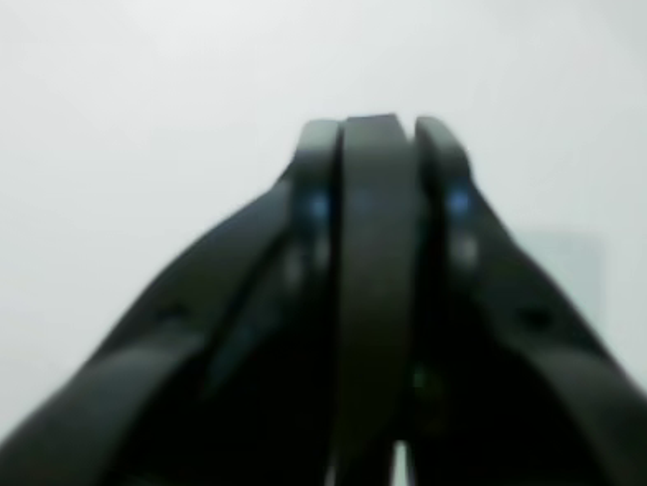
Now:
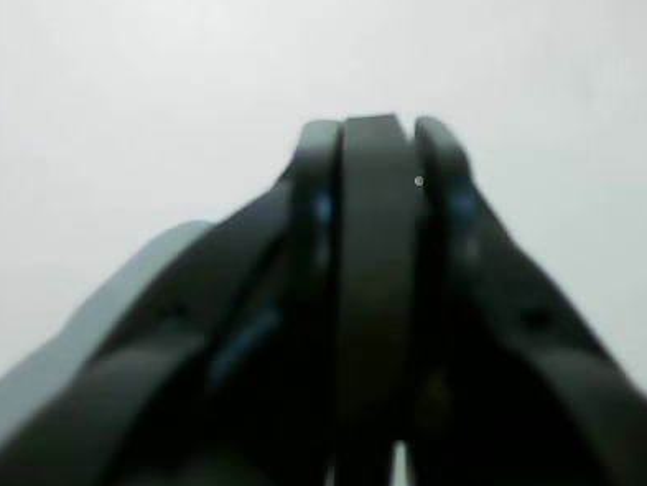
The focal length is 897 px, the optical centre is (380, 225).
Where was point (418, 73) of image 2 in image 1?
out of view
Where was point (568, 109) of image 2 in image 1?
out of view
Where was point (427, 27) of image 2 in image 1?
out of view
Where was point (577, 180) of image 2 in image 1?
[439, 54]
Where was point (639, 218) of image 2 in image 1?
[511, 85]
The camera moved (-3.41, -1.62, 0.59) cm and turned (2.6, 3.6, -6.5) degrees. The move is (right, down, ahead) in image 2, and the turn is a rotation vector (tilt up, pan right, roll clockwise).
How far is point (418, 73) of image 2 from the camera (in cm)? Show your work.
Same point in image 1: out of view, so can't triangulate
Estimated depth ≈ 16.0 cm
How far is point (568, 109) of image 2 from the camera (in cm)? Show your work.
Same point in image 1: out of view, so can't triangulate
Estimated depth ≈ 17.2 cm
